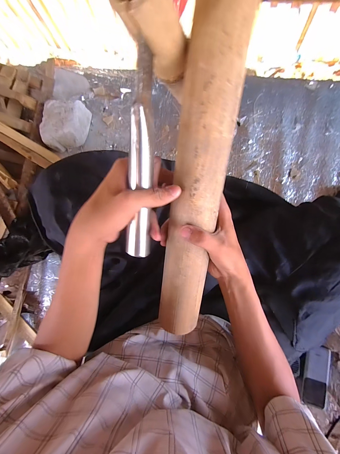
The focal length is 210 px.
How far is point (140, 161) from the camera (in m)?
0.235
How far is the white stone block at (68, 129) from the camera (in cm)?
64.0
